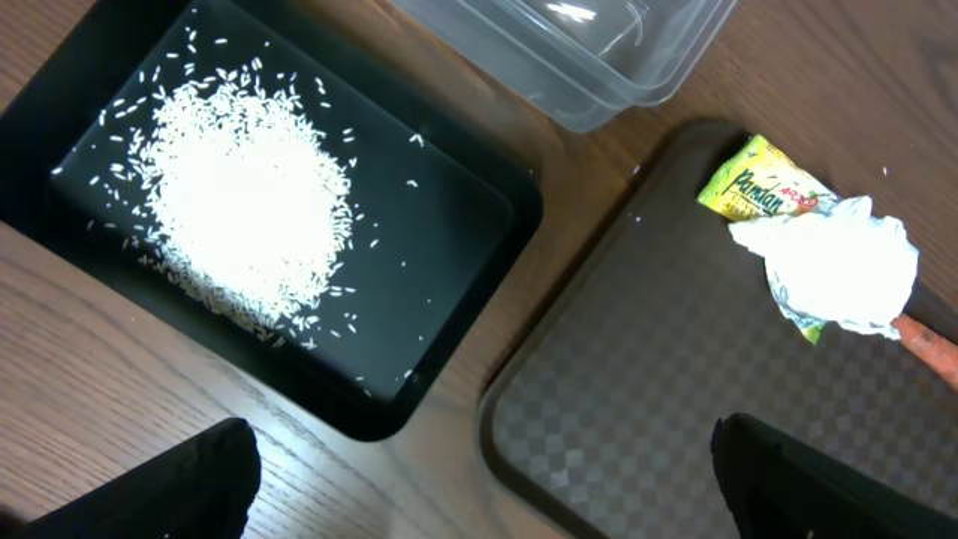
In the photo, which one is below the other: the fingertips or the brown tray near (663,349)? The fingertips appear below the brown tray near (663,349) in the photo.
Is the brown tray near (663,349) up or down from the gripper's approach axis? Shift down.
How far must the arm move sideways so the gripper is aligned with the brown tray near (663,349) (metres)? 0.127 metres right, roughly.
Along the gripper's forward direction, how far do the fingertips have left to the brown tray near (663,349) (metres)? Something like 0.211 metres.
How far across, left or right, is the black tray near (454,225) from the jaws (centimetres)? 1.9 centimetres left, approximately.
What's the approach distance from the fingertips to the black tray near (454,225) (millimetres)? Roughly 235 millimetres ahead of the tips.
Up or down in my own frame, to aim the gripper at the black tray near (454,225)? Go down.
